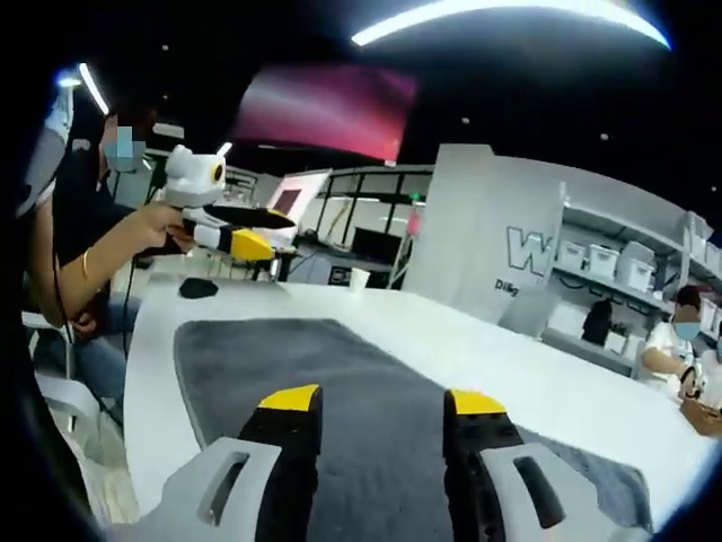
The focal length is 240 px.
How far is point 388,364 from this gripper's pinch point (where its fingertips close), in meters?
0.268

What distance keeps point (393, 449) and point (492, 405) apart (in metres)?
0.153

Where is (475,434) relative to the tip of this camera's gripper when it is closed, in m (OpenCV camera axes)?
(0.024, -0.001, -0.060)

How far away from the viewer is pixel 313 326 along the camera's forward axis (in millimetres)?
460

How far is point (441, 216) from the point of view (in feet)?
8.960

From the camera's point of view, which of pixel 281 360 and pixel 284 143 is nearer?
pixel 281 360

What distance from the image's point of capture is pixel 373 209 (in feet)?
14.086

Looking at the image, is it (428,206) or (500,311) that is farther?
(428,206)

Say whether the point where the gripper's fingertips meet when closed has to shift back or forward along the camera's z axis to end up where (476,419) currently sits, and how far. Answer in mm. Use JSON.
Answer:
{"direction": "back", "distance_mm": 52}

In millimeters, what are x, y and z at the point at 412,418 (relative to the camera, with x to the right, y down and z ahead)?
(43, 160, 245)

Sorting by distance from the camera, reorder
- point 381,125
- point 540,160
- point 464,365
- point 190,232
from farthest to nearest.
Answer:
point 540,160 > point 381,125 > point 464,365 > point 190,232

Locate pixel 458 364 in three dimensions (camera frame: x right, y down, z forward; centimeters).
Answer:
(17.5, 17.4, 46.3)

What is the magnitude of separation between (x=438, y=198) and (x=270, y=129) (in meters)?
2.495

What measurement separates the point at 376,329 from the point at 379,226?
3785 mm

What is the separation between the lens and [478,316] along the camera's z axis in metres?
2.557

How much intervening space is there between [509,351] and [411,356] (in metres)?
0.376

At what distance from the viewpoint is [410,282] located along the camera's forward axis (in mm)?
2937

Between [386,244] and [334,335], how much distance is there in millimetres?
3259

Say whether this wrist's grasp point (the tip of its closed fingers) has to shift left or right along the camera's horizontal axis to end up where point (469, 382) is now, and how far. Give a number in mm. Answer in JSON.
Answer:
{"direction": "right", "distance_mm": 163}

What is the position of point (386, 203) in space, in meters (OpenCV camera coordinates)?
(0.196, -1.397, 4.123)

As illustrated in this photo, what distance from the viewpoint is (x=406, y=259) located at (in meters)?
3.020

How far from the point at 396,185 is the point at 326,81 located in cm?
362.8

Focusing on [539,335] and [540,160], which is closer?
[539,335]

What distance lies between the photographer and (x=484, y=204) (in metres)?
2.541

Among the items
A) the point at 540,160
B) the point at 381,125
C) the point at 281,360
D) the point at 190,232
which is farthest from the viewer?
the point at 540,160

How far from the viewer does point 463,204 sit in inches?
101.94

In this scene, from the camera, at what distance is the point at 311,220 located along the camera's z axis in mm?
5417
